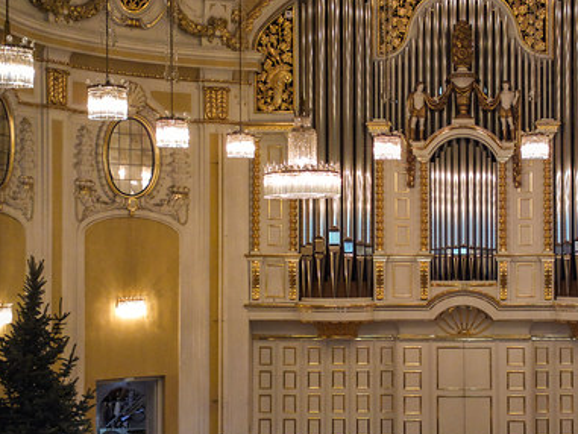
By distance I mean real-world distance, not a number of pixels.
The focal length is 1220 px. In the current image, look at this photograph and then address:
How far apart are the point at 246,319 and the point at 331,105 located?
389cm

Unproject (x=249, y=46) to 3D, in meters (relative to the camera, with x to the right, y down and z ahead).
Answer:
(-0.66, -2.91, 21.03)

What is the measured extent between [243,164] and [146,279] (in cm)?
256

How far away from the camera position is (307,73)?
20.9 meters

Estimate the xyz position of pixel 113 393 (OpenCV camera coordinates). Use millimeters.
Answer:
(-2996, 3050, 21736)

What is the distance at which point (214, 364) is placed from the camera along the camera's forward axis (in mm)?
20784

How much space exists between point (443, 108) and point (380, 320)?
375 centimetres

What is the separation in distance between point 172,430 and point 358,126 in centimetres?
591

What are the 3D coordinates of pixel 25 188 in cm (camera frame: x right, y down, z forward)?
(-385, -42, 1872)

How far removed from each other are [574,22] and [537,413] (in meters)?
6.65

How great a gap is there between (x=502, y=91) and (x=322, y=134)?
10.3 feet

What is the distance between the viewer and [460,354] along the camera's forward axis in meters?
20.4

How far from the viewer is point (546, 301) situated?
790 inches

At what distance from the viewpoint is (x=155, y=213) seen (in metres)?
20.5

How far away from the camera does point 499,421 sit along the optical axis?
20.3m

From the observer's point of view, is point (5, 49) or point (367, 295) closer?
point (5, 49)

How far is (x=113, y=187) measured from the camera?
2004 cm

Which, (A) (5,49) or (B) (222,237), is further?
(B) (222,237)

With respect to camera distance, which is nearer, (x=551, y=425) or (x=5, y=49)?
(x=5, y=49)

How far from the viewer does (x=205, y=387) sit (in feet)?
68.0

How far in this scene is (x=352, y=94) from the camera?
2066cm
